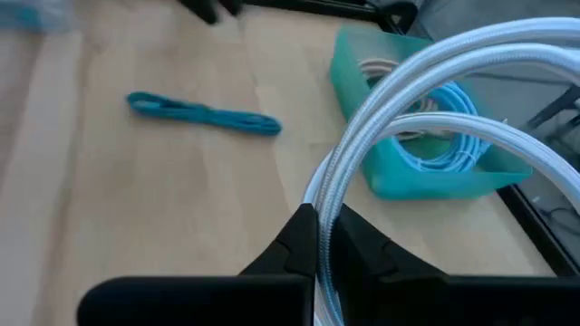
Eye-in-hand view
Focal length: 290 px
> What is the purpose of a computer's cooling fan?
A cooling fan moves air through a computer to carry heat away from its components.
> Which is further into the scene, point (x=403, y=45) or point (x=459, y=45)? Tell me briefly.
Out of point (x=403, y=45) and point (x=459, y=45), the one further from the camera is point (x=403, y=45).
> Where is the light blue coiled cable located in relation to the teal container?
The light blue coiled cable is in the teal container.
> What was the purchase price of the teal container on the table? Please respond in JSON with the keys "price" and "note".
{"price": null, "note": "The purchase price cannot be determined from the photo."}
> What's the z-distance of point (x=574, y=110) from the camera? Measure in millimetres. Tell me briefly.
The z-distance from the camera to point (x=574, y=110) is 2206 mm.
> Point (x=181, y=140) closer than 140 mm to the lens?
No
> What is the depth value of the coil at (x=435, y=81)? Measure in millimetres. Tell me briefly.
Looking through the camera, the coil at (x=435, y=81) is about 90 mm away.
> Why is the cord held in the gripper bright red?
The cord held in the gripper is not red; it is white or silvery.
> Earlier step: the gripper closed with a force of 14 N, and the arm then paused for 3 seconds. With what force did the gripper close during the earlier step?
The gripper closed with a force of 14 N.
